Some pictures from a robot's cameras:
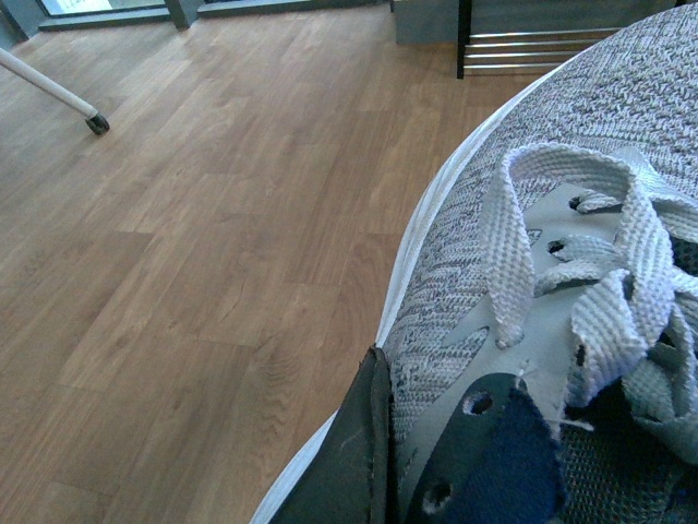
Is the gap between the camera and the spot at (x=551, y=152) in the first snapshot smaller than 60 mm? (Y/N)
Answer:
N
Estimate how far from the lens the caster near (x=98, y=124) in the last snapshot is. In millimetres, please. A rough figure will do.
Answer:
1204 mm
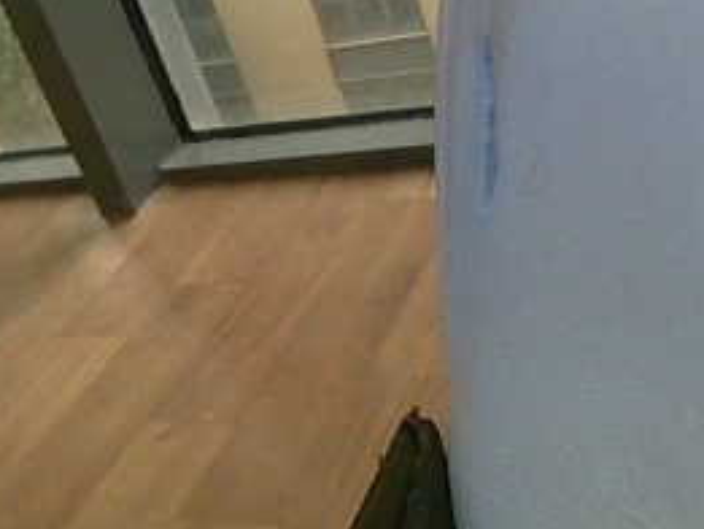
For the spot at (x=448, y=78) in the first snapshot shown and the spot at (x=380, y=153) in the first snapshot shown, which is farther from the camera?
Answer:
the spot at (x=448, y=78) in the first snapshot shown
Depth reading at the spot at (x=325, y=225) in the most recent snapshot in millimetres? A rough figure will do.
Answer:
1386 mm
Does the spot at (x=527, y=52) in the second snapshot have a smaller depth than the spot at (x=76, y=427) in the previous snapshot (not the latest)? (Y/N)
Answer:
Y
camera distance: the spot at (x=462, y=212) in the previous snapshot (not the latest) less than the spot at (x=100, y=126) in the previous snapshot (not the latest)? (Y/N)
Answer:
Y
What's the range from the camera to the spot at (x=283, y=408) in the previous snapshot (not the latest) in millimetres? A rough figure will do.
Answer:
596 mm
